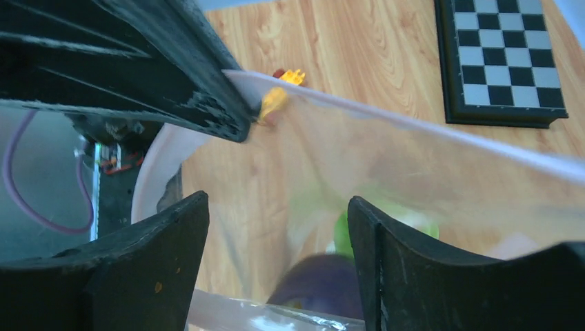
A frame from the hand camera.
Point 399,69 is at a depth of five hundred thirteen millimetres.
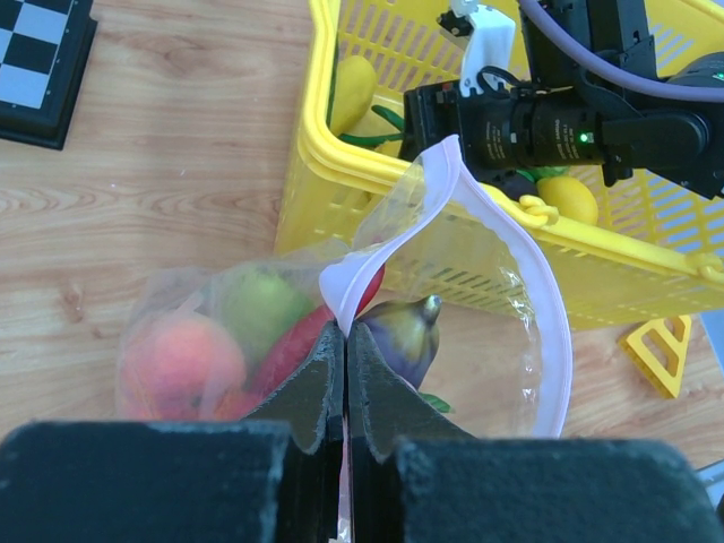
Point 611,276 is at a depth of three hundred seventy-seven millimetres.
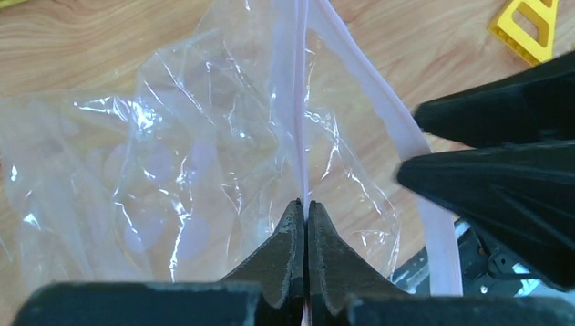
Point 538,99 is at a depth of one hundred fifty millimetres.
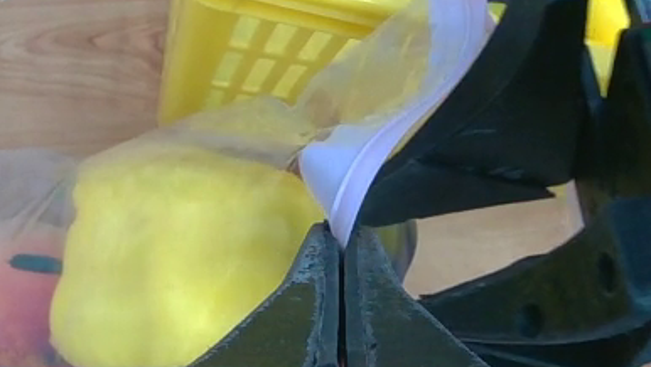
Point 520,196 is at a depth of two hundred twenty-nine millimetres.
